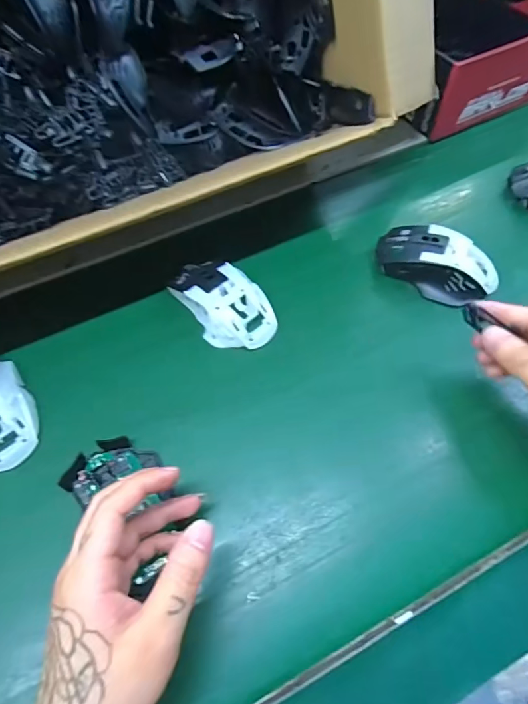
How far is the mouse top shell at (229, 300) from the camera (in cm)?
40.2
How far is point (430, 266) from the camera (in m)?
0.397
